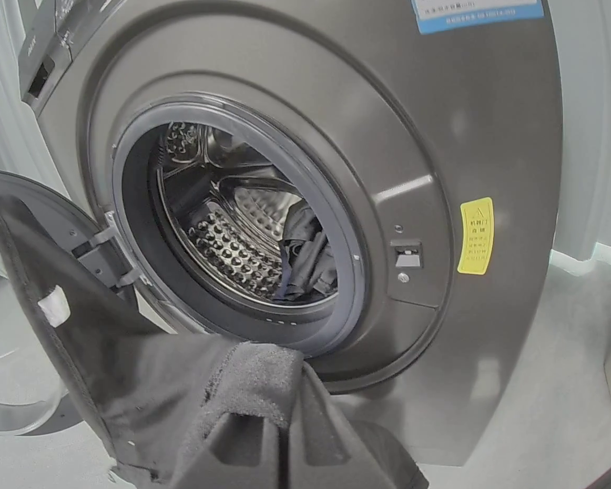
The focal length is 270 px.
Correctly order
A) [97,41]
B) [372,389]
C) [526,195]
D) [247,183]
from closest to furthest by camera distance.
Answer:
[526,195]
[97,41]
[372,389]
[247,183]

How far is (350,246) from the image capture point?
0.203m

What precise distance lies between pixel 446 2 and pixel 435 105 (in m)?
0.053

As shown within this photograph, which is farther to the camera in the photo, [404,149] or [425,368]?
[425,368]

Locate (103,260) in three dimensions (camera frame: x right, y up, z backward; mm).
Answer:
(-284, -29, -328)

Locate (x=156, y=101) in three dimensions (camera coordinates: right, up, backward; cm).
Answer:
(-12.7, 12.2, -19.4)

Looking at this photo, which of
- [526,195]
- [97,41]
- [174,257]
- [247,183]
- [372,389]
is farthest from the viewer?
[247,183]

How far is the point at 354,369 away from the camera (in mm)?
296

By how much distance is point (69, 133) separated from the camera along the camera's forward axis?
26.1cm

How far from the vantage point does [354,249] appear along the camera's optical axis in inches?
7.99

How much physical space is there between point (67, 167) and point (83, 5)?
0.823 ft

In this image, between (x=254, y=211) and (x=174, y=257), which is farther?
(x=254, y=211)

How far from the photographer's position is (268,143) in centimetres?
17.7

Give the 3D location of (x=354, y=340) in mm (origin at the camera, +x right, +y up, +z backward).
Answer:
(49, -96, -268)

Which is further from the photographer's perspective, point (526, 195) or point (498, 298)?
point (498, 298)

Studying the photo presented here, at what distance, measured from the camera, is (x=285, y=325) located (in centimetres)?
38.2

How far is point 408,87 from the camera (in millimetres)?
128

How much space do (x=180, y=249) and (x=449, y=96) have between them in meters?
0.408

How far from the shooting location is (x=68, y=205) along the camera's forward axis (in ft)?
0.958

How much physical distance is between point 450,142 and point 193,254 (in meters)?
0.406

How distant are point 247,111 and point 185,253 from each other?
0.307 metres

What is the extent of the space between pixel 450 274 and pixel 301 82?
0.162 metres

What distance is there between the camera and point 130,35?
0.525ft
